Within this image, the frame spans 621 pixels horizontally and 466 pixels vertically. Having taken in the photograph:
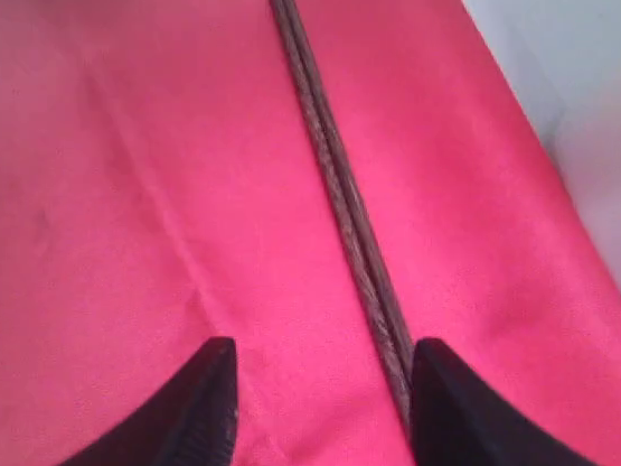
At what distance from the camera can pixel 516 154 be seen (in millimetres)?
212

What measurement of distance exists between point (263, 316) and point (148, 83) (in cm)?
10.0

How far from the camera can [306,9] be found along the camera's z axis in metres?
0.225

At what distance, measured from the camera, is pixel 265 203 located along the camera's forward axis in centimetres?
20.9

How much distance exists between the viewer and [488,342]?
0.204 metres

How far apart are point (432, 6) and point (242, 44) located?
0.079 m

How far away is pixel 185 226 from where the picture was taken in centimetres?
20.4

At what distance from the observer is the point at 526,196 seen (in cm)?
21.0

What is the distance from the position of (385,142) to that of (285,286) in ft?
0.224

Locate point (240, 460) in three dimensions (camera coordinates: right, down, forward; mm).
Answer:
(-24, 77, 190)

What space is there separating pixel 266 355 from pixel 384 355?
0.139ft

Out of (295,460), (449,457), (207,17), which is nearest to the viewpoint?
(449,457)

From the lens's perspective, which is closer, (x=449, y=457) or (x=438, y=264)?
(x=449, y=457)

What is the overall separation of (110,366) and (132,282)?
0.029m

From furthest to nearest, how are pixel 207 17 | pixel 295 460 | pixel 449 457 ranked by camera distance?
pixel 207 17 > pixel 295 460 > pixel 449 457

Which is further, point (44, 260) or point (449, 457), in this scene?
point (44, 260)

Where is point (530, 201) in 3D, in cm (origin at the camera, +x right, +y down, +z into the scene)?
(8.4, -1.2, 20.9)

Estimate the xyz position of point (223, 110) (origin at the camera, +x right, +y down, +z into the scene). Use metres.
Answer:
(-0.034, -0.048, 0.215)

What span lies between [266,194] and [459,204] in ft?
0.244

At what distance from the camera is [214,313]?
7.85 inches

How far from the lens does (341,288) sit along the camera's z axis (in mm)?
206

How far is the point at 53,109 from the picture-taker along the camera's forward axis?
0.685 feet

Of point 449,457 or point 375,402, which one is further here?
point 375,402
